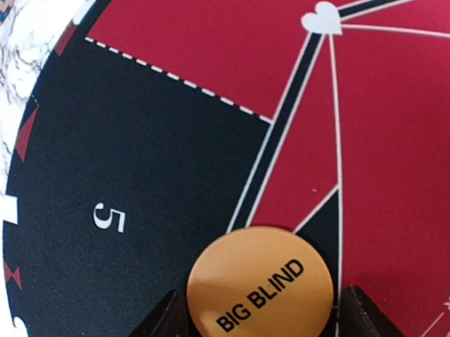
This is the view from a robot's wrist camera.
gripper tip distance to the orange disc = 0.7 cm.
